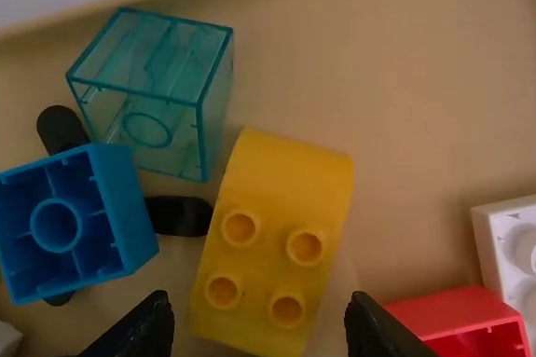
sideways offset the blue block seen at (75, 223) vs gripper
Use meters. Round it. Left 0.05 meters
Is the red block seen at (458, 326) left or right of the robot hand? Right
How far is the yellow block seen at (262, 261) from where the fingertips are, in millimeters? About 15 millimeters
